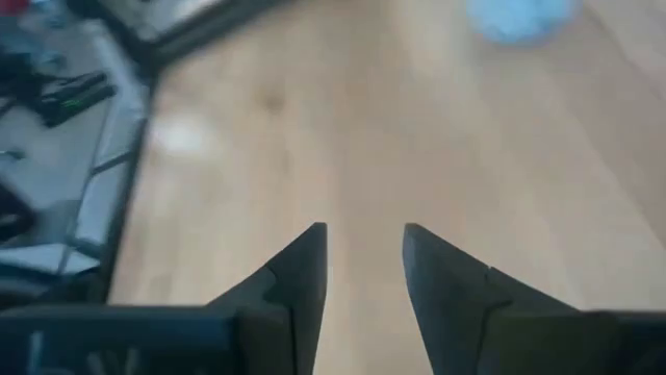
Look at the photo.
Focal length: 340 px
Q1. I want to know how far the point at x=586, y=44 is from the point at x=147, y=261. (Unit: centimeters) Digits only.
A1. 45.6

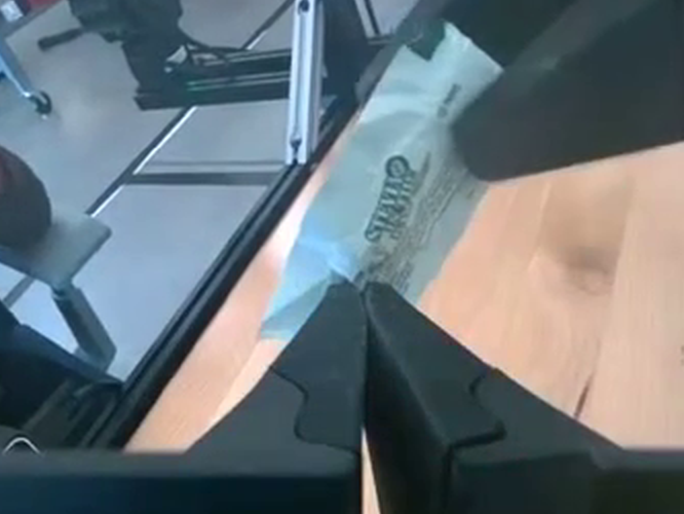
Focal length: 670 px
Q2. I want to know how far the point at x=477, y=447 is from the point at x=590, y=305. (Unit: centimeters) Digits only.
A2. 30.7

